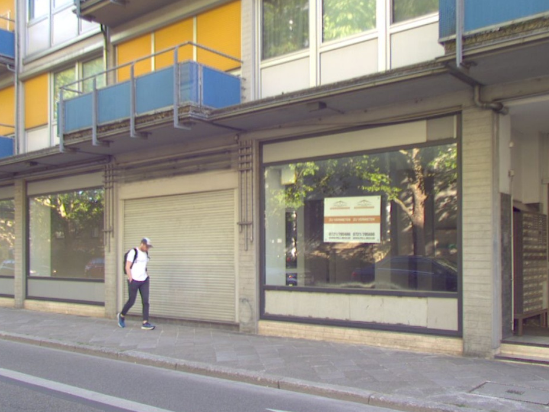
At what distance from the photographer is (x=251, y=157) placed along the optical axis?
10.5 metres

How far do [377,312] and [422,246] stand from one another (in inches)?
453

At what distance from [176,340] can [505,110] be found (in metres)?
6.04

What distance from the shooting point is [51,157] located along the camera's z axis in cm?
1287

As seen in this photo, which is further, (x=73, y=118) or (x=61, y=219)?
(x=61, y=219)

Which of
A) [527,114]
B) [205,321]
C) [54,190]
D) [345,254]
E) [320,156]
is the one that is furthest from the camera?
[345,254]

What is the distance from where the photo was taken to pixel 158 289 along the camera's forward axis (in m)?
12.0

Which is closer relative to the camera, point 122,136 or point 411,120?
point 411,120

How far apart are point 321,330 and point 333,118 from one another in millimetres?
3305

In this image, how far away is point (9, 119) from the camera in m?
15.9

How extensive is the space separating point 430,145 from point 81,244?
51.6 ft

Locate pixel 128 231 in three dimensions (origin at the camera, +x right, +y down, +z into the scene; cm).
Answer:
(-320, 53, 1266)

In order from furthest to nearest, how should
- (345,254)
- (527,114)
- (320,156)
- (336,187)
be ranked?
(345,254) → (336,187) → (320,156) → (527,114)

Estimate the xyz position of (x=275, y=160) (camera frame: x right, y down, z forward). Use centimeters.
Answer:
(0, -76, 1036)

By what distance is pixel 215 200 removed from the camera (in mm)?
11186

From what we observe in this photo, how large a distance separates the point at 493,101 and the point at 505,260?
80.2 inches

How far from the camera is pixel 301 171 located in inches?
445

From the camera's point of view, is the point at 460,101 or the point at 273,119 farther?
the point at 273,119

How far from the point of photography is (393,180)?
48.1 ft

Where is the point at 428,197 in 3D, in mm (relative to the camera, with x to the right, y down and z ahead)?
(4076, -197, 16192)

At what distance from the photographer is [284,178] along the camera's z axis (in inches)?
418

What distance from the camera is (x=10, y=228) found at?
62.6 feet

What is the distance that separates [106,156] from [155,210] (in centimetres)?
187
